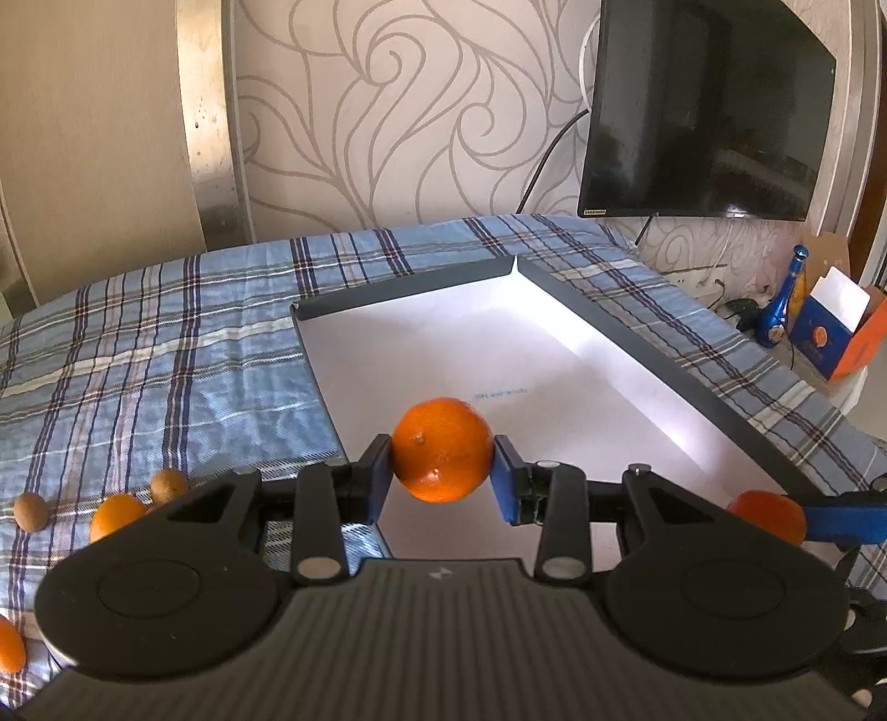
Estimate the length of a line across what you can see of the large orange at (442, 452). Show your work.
Actual size ≈ 3.6 cm
Endpoints: (442, 397), (442, 502)
Size in pixels = 502 - 397 = 105 px
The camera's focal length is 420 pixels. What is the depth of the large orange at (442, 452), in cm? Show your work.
Distance from the camera = focal length · actual size / size in pixels = 420 · 3.6 / 105 = 14.4 cm
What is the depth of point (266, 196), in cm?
47.1
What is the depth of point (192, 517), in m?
0.07
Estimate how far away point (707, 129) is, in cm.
53.6
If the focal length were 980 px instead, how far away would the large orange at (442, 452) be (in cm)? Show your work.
Distance from the camera = focal length · actual size / size in pixels = 980 · 3.6 / 105 = 33.6 cm
